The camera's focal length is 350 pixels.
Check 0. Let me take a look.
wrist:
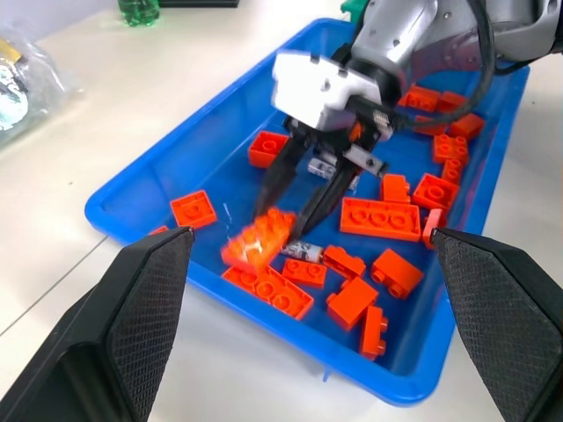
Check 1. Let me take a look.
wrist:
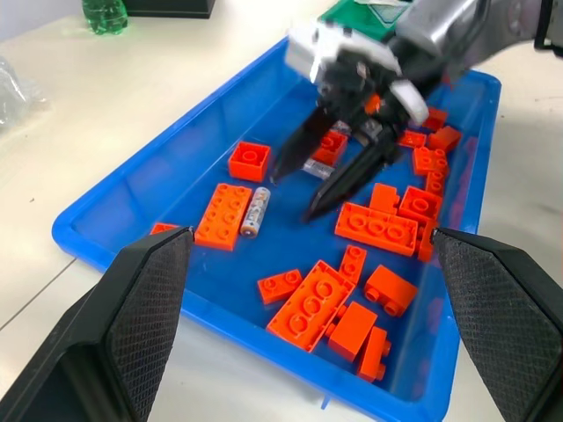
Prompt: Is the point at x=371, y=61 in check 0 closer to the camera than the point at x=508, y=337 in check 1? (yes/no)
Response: no

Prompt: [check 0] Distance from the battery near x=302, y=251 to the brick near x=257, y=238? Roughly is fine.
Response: roughly 35mm

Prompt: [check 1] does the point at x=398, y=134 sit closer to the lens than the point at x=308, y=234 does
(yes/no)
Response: yes

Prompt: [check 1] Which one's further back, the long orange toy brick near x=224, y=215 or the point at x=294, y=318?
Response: the long orange toy brick near x=224, y=215

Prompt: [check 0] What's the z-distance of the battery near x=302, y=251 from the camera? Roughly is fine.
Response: roughly 250mm

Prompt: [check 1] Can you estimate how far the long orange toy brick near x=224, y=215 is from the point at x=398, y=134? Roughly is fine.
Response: roughly 137mm

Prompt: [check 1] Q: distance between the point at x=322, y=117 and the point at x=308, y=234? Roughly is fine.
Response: roughly 92mm

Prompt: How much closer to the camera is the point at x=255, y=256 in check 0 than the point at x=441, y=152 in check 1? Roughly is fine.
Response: 95mm

